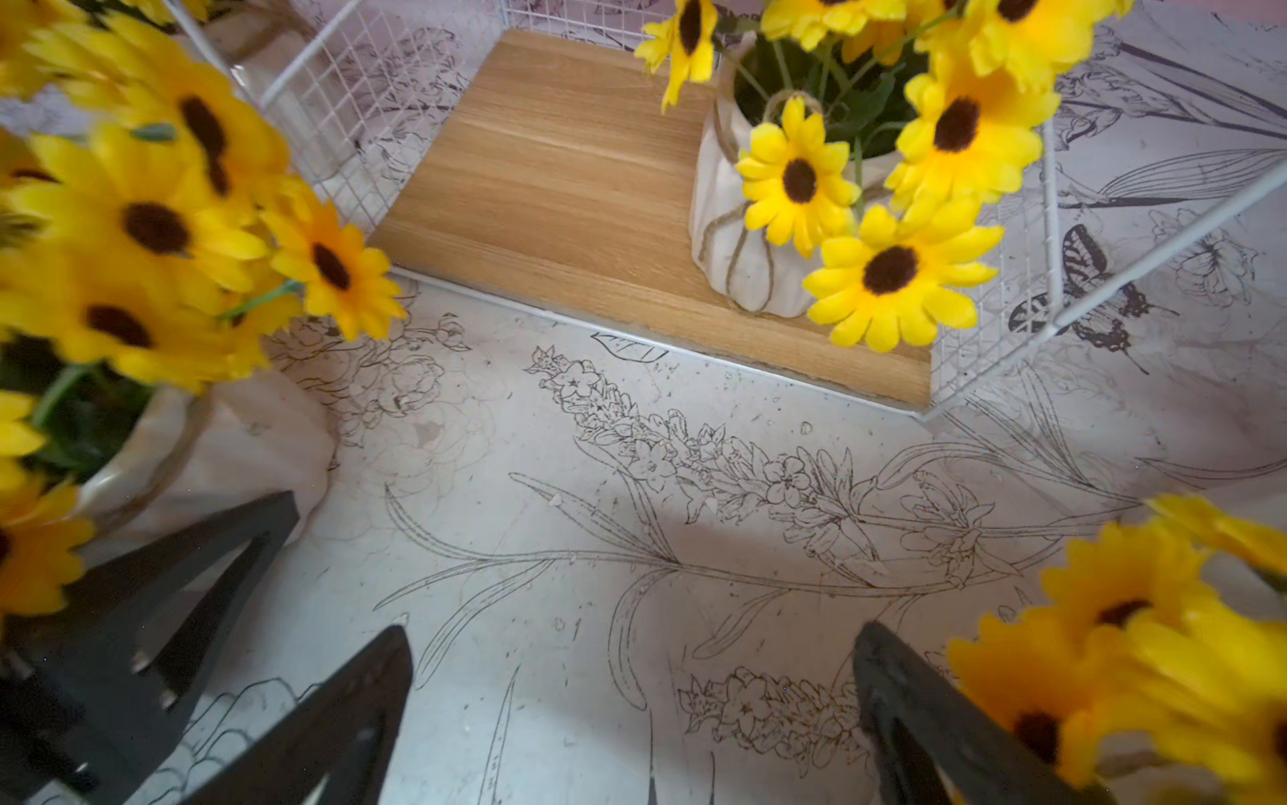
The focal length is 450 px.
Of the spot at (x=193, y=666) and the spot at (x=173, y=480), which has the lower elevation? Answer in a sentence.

Of the spot at (x=193, y=666) and the spot at (x=173, y=480), the spot at (x=193, y=666) is lower.

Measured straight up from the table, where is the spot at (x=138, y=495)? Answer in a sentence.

Measured up from the table, the spot at (x=138, y=495) is at 6.9 cm.

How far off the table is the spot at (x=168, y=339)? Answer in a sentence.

Measured up from the table, the spot at (x=168, y=339) is at 11.7 cm.

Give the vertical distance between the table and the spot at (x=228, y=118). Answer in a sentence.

Relative to the table, the height of the spot at (x=228, y=118) is 13.5 cm.

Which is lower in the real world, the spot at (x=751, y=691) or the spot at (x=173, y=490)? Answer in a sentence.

Of the spot at (x=751, y=691) and the spot at (x=173, y=490), the spot at (x=751, y=691) is lower.

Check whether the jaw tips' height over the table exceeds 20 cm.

No.

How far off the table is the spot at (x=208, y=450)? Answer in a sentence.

Measured up from the table, the spot at (x=208, y=450) is at 6.3 cm.

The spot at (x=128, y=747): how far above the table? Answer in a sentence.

Measured up from the table, the spot at (x=128, y=747) is at 5.1 cm.

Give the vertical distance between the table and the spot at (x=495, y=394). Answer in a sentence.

Measured up from the table, the spot at (x=495, y=394) is at 0.0 cm.

